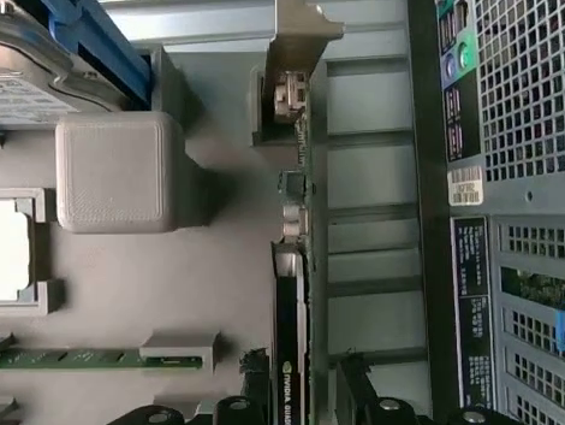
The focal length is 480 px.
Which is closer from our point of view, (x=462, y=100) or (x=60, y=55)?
(x=60, y=55)

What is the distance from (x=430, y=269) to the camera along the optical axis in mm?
244

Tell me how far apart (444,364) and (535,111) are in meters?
0.14

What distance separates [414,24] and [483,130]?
0.242 ft

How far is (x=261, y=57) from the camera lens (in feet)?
0.83

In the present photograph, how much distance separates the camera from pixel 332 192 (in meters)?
0.26

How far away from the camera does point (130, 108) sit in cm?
20.8

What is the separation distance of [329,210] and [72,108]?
0.14 m

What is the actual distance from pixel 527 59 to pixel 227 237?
15.7 centimetres

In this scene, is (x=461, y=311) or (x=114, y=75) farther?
(x=461, y=311)

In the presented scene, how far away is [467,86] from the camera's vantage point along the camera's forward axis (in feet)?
0.70

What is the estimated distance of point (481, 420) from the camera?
9.8cm

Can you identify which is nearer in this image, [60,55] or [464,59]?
[60,55]

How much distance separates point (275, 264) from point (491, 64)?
0.12 m

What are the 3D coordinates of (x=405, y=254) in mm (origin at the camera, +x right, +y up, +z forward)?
(67, -23, 258)

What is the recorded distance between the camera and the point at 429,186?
24.3 centimetres

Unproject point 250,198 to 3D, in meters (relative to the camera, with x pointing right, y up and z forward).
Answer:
(-0.017, 0.007, 0.252)

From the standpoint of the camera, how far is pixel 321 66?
0.25 meters

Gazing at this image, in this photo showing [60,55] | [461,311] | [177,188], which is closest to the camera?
[177,188]

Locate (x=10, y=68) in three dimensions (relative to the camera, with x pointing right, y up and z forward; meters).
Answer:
(-0.081, 0.043, 0.141)

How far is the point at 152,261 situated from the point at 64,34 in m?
0.14

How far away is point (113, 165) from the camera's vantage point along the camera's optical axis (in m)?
0.11

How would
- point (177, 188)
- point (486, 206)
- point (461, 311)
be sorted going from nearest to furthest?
point (177, 188) → point (486, 206) → point (461, 311)
